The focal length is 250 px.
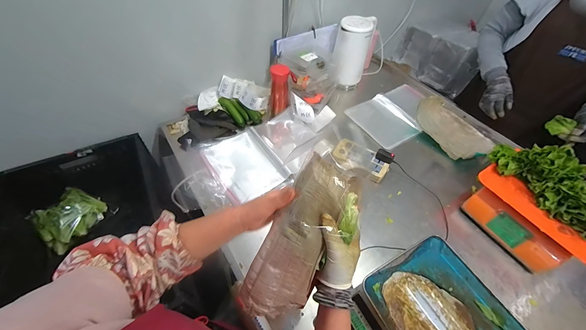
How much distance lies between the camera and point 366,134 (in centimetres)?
91.9

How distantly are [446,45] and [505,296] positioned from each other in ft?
3.520

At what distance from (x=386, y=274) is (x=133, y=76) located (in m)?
1.081

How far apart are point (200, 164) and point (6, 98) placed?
1.600ft

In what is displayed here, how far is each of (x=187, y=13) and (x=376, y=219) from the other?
37.70 inches

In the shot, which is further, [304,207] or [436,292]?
[436,292]

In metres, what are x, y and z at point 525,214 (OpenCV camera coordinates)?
(0.592, 0.127, 0.632)

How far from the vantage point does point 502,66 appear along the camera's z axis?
87.6 cm

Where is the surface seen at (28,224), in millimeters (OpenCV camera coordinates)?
(-770, 174, 722)

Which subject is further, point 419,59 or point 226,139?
point 419,59

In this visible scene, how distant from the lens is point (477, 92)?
108.1 centimetres

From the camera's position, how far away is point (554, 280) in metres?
0.639

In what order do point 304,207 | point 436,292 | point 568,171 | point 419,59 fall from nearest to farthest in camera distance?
point 304,207 → point 436,292 → point 568,171 → point 419,59

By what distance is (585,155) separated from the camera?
1.250 m

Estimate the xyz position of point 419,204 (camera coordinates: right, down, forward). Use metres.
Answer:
(0.391, 0.121, 0.768)

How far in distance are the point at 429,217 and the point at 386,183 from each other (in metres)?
0.159

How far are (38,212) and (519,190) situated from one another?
1392 mm

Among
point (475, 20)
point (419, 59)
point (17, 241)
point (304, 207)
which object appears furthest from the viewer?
point (475, 20)

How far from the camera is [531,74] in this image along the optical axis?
85.7 centimetres

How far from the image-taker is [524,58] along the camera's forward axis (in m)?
0.850

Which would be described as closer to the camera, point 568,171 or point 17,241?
point 568,171

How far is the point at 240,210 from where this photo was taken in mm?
410

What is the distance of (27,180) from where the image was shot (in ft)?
2.350
